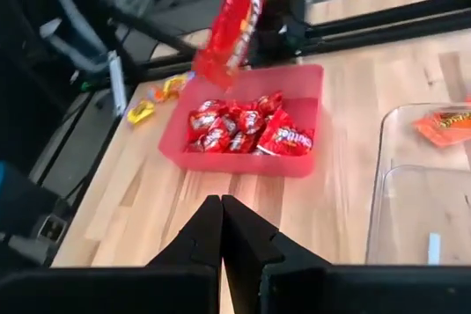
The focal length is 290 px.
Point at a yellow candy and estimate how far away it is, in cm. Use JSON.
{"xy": [143, 110], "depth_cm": 67.2}
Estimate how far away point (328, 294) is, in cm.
3.6
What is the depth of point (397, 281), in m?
0.034
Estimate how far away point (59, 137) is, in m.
2.373
